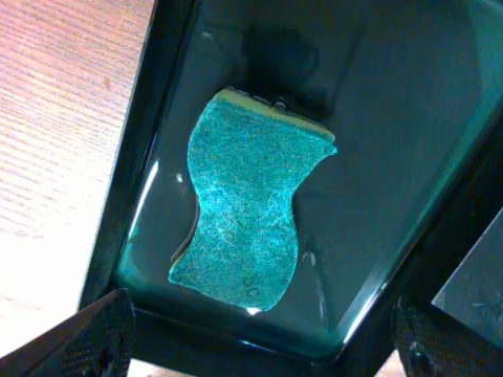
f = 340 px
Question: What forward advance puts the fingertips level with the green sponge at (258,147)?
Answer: approx. 7.2 cm

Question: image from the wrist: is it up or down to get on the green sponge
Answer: up

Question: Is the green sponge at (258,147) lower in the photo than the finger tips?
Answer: no

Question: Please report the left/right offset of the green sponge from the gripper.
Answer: 0.2 cm left

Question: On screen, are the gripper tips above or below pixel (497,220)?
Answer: below

